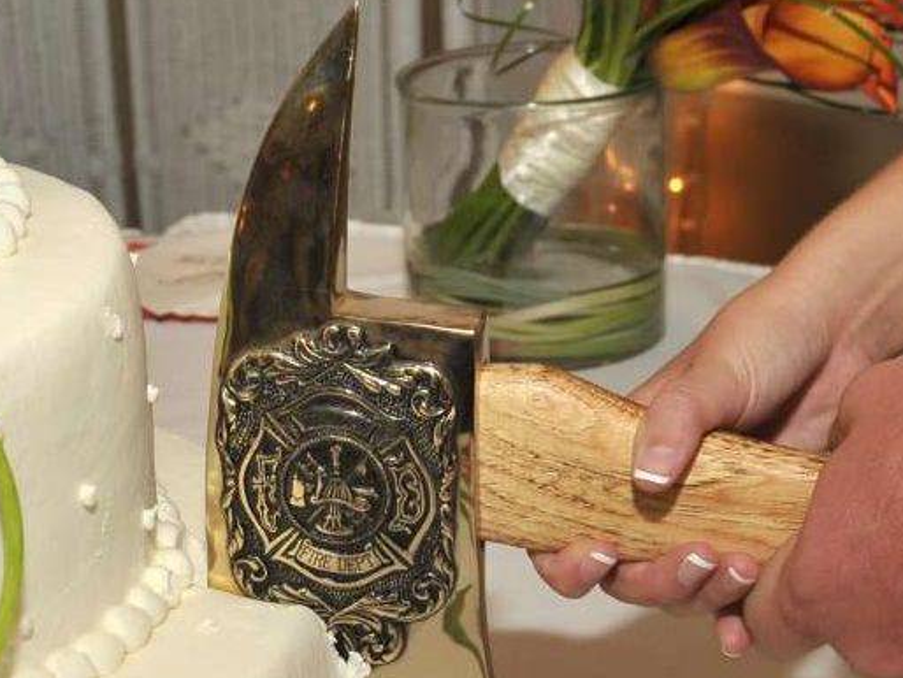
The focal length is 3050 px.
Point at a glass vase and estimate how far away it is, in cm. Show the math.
Position in the image: (556, 246)
Edges: (443, 53), (626, 355)
Apparent span = sqrt((626 - 443)**2 + (355 - 53)**2) = 353 px
True span ~ 16.0 cm
Depth = focal length * true span / apparent span = 3050 * 16.0 / 353 = 138.2 cm
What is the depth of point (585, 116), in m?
1.345
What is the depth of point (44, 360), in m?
0.873
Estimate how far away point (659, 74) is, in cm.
137.2
